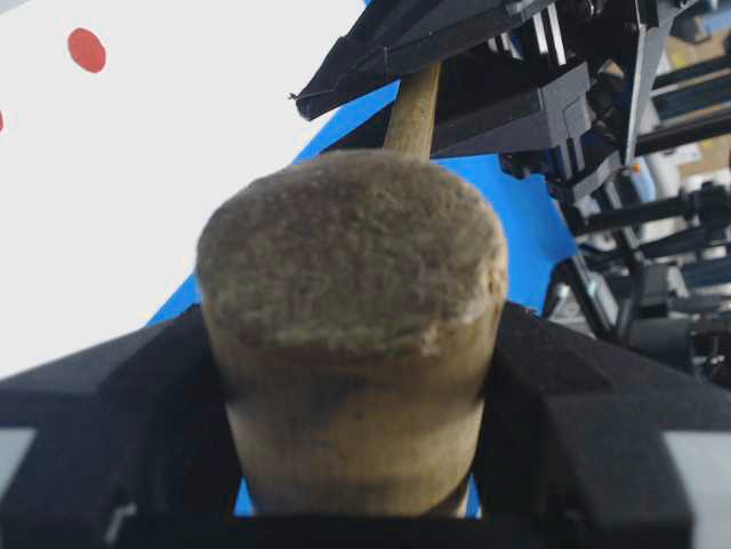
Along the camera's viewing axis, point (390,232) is 9.0 cm out.
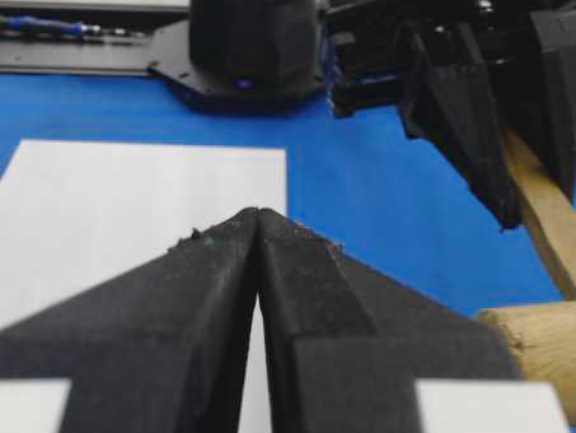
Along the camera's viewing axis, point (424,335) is 8.9 cm out.
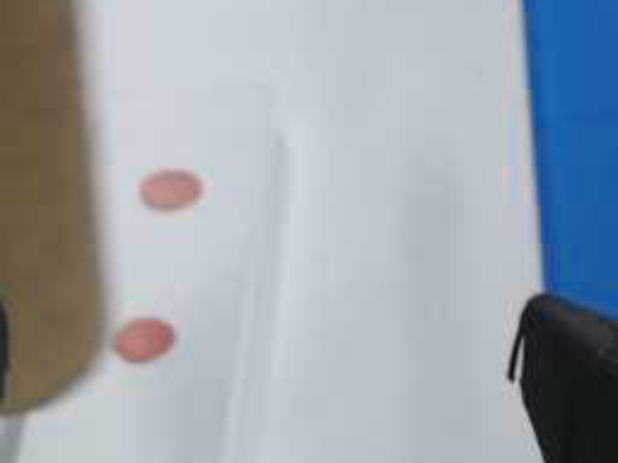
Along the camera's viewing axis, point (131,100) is 50.9 cm out.
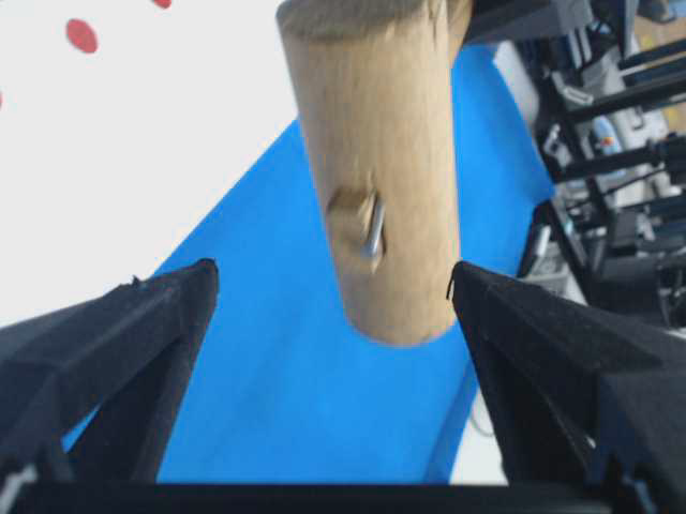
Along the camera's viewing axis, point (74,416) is 9.5 cm out.
